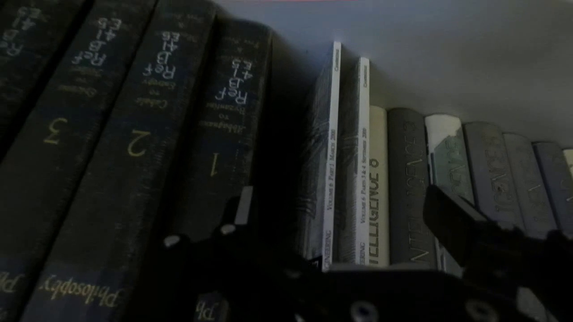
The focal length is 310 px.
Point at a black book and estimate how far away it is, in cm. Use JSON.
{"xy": [88, 277], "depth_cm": 14.6}
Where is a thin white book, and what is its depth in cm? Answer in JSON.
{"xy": [378, 235], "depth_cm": 25.6}
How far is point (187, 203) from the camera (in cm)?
17.8
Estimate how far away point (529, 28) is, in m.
0.215
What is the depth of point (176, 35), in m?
0.213
